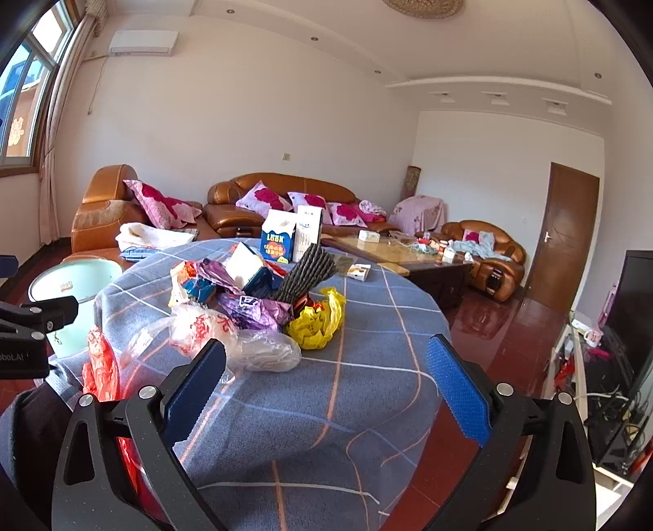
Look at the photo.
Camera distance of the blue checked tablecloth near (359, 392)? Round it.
21 centimetres
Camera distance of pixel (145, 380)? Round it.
16 centimetres
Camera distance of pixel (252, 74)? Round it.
231 centimetres
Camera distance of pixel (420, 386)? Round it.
22 centimetres
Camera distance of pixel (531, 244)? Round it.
275 centimetres
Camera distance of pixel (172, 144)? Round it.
213 centimetres
